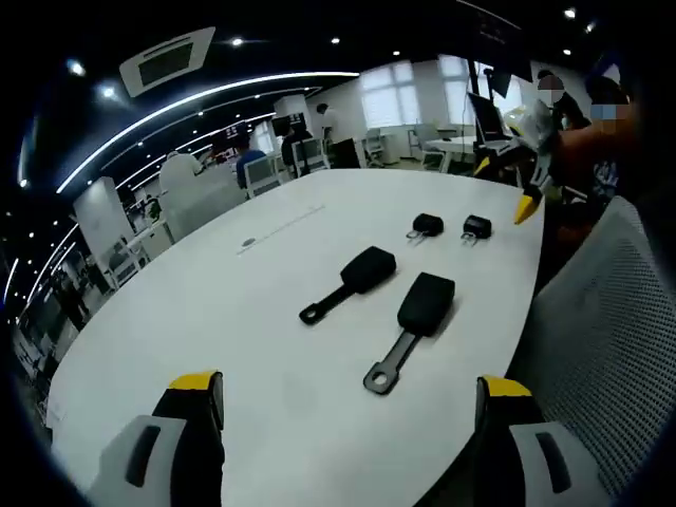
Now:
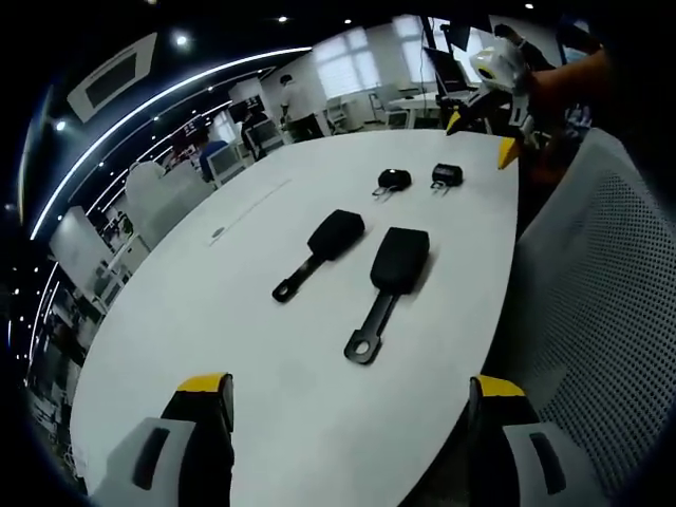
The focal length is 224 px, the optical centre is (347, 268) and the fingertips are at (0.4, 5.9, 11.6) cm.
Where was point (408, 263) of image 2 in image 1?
[433, 308]
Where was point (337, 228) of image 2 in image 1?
[370, 265]
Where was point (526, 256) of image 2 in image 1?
[540, 312]
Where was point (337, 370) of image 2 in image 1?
[352, 396]
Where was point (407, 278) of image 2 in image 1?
[430, 321]
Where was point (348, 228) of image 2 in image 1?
[380, 267]
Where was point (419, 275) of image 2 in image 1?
[442, 320]
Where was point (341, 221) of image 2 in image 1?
[375, 258]
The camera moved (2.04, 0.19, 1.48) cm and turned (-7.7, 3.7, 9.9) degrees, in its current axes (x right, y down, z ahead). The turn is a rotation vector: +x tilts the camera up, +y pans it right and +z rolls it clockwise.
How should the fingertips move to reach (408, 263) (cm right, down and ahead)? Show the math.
Same point in image 1: (433, 308)
Lens distortion: too large to triangulate
Depth by eye ≈ 21.4 cm
Right of the camera ≈ 6.0 cm
Down from the camera ≈ -0.5 cm
Offset = (right, down, depth) - fingertips = (6.0, -0.5, 21.4) - (0.4, 5.9, 11.6) = (5.6, -6.4, 9.8) cm
Between the fingers? no
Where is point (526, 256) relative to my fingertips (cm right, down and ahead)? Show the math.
Same point in image 1: (540, 312)
Lens distortion: too large to triangulate
Depth by eye ≈ 20.1 cm
Right of the camera ≈ 21.0 cm
Down from the camera ≈ -1.4 cm
Offset = (right, down, depth) - fingertips = (21.0, -1.4, 20.1) - (0.4, 5.9, 11.6) = (20.6, -7.3, 8.5) cm
Between the fingers? no
